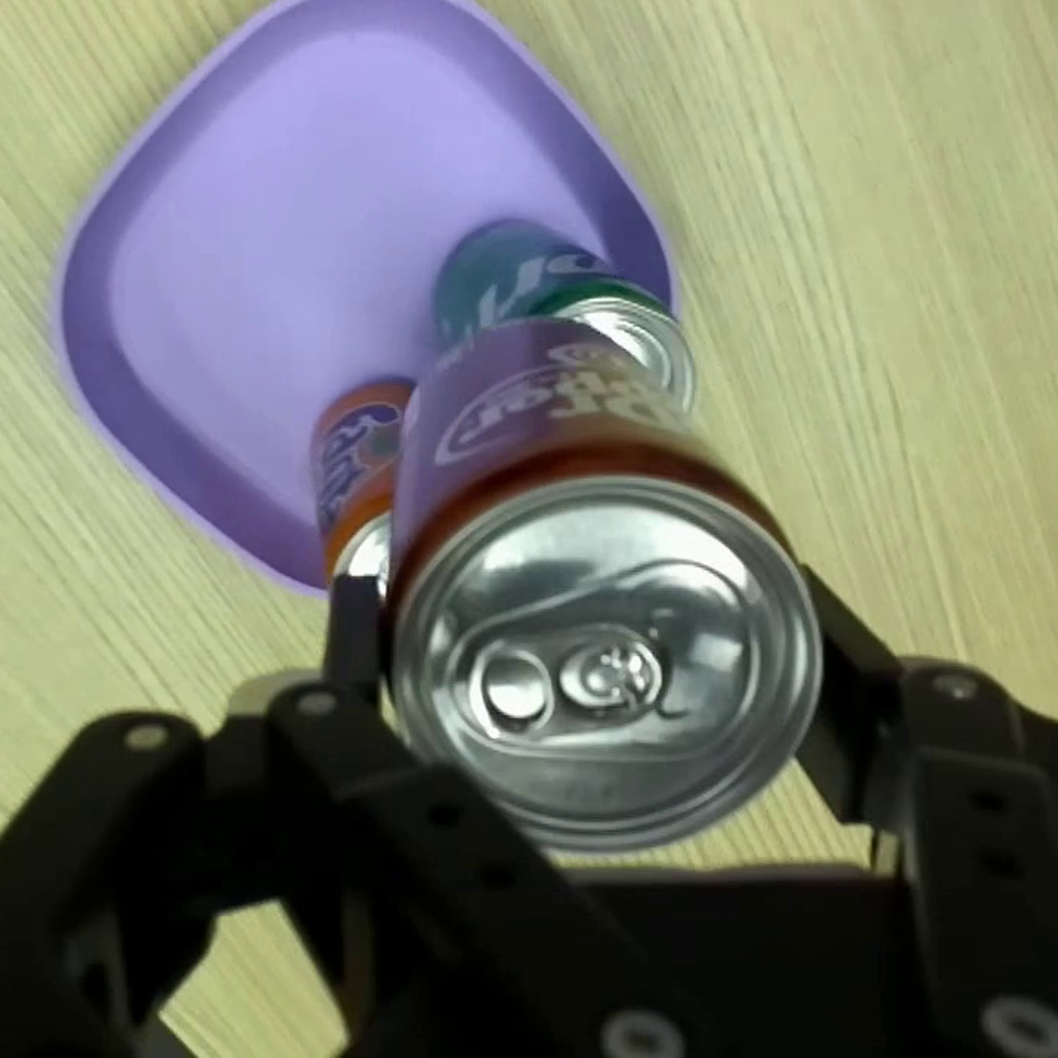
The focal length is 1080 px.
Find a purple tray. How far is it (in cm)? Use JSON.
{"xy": [367, 129], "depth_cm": 35.2}
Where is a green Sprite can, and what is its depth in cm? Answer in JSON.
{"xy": [517, 272], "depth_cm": 31.9}
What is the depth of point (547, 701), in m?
0.139
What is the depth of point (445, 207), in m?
0.364
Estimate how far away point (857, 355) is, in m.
0.404
